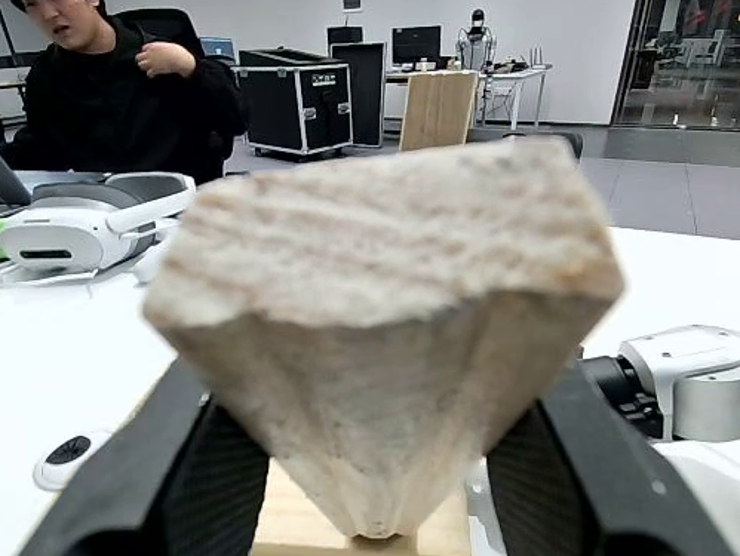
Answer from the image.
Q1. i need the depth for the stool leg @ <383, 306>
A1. 4.5 centimeters from the camera.

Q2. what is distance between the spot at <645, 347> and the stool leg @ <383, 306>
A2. That's roughly 27.1 centimeters.

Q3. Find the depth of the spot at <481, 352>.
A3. 5.1 centimeters.

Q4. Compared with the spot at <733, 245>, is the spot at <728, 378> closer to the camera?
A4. Yes.

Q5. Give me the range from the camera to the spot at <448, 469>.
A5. Around 8.5 centimeters.

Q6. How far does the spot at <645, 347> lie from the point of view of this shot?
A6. Approximately 26.1 centimeters.

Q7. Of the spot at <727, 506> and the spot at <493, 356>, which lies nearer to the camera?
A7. The spot at <493, 356> is closer.

